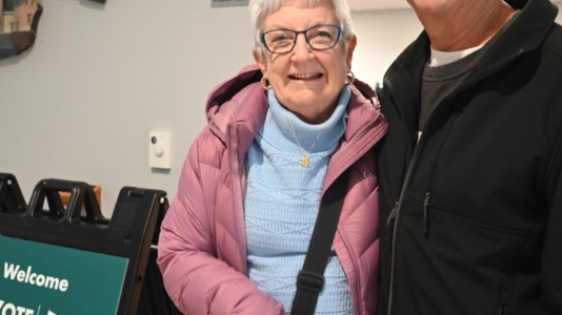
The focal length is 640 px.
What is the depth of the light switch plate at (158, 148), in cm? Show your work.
Edges: (160, 130), (160, 170)
Actual size ≈ 14.5 cm
Apparent size = 170 − 130 = 40 px
Depth = focal length × actual size / apparent size = 640 × 14.5 / 40 = 232.0 cm
